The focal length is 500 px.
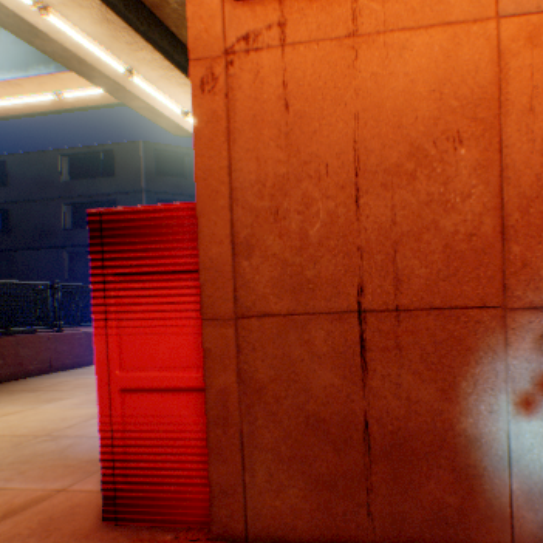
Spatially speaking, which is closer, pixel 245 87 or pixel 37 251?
pixel 245 87

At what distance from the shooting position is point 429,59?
8.61 ft

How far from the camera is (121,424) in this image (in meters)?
3.30

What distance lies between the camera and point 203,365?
314 cm

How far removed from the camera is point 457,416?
2456mm

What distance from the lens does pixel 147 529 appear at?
3.13 meters

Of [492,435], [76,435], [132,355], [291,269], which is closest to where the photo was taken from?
[492,435]

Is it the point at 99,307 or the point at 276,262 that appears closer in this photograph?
the point at 276,262

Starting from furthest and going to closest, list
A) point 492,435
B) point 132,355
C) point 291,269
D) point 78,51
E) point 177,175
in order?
point 177,175 > point 78,51 > point 132,355 > point 291,269 > point 492,435

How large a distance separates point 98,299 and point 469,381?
93.1 inches

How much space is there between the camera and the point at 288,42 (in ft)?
9.48

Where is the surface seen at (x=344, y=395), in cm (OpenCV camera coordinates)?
(41, 69, 267)

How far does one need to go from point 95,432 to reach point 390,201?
189 inches

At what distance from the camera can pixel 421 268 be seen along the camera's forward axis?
2.57m

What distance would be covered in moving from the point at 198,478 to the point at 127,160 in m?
31.2

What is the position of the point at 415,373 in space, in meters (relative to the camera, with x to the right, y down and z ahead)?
(0.78, 0.56, 2.54)

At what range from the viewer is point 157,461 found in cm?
321

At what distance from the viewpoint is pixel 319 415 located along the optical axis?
2.71 metres

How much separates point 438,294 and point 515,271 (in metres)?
0.41

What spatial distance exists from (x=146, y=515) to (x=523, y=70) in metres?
3.42

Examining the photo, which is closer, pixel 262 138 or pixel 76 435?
pixel 262 138

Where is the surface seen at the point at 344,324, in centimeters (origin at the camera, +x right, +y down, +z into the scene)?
(41, 30, 269)

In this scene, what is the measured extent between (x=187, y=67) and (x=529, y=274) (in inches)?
401
